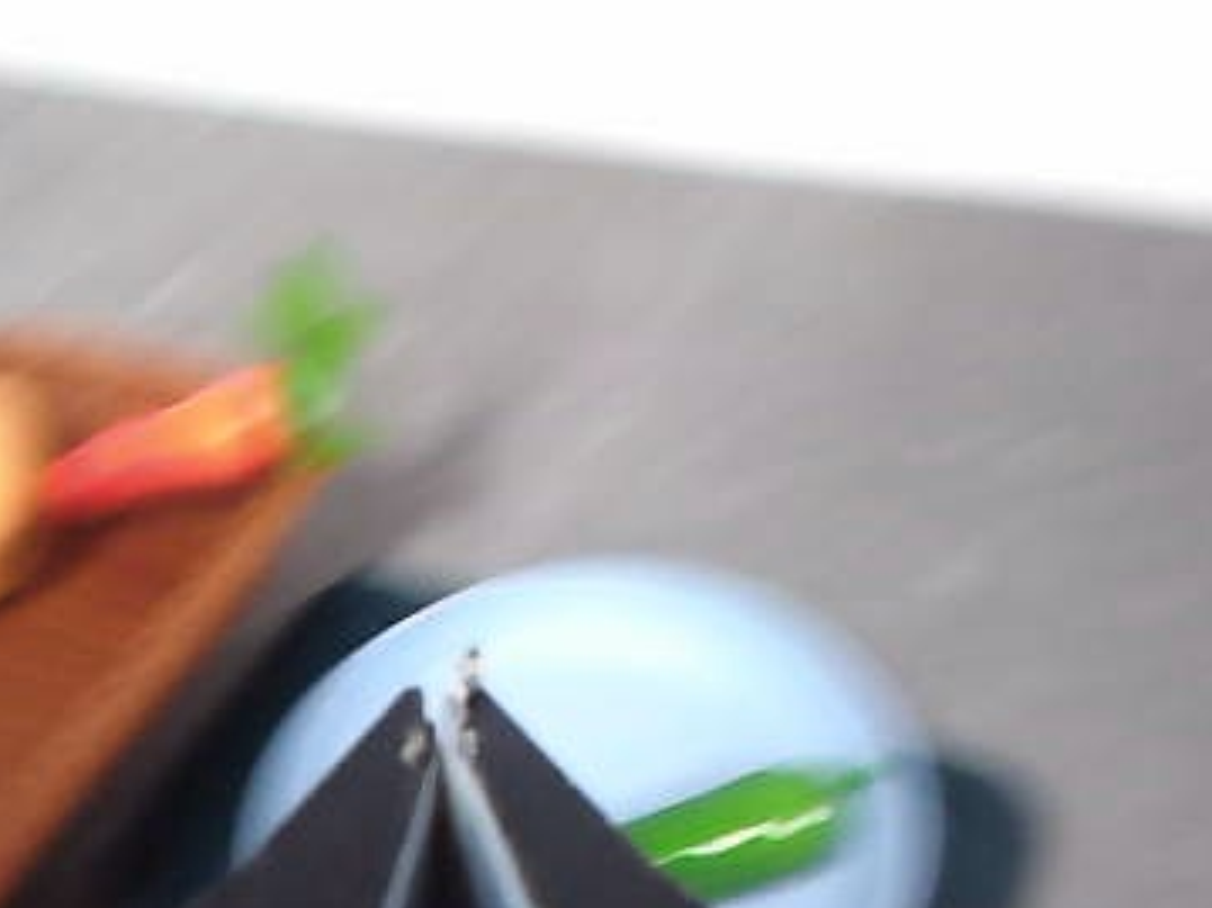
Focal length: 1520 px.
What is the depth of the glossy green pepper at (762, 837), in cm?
42.0
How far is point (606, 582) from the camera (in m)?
0.537
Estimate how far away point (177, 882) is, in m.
0.489
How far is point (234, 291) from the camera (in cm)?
75.8
